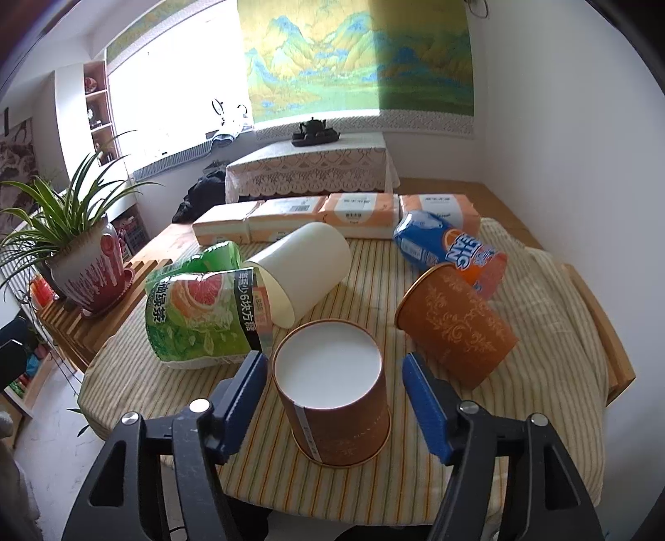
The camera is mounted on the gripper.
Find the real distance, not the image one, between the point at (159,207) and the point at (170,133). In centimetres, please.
Close to 97.4 centimetres.
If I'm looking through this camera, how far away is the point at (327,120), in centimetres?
Estimated at 138.8 centimetres.
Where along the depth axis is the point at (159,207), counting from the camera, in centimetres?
Around 192.7 centimetres.
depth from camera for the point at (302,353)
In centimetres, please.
It's 12.2 centimetres away.
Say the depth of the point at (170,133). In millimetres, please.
2037 millimetres, roughly.
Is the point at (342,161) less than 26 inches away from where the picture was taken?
No
